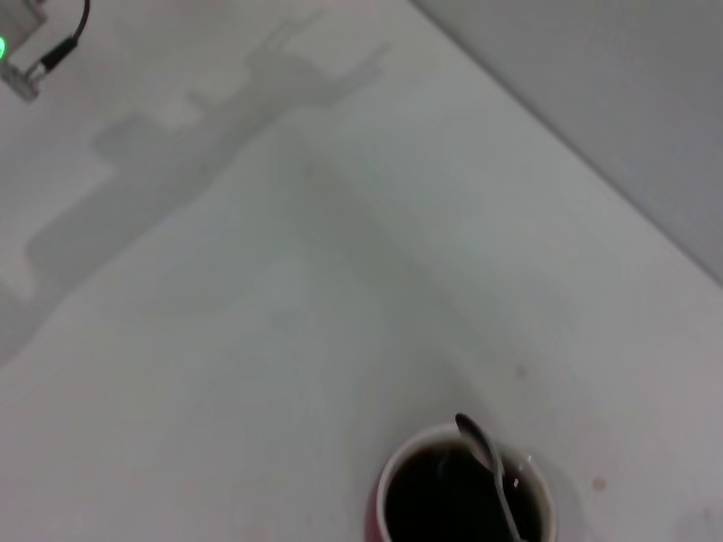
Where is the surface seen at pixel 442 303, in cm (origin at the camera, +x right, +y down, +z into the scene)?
(4.8, 2.0, 45.1)

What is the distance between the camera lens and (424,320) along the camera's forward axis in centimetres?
44.5

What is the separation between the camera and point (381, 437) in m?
0.41

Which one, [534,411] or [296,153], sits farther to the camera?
[296,153]

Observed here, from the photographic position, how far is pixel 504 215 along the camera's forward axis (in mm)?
487

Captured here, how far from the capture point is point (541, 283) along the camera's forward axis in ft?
1.50

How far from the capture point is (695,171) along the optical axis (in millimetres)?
408

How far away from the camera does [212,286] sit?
461 mm

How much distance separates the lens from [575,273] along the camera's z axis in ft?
1.51

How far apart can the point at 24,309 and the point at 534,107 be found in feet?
1.28

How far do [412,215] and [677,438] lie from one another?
220mm

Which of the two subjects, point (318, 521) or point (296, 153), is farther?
point (296, 153)

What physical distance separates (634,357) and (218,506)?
0.870 ft

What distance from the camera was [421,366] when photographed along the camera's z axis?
42.8 cm

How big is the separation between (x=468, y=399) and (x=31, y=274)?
30.3 cm

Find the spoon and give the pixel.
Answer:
(488, 463)

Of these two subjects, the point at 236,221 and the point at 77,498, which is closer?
the point at 77,498

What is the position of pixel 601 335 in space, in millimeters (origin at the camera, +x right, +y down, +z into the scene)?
(148, 40, 437)
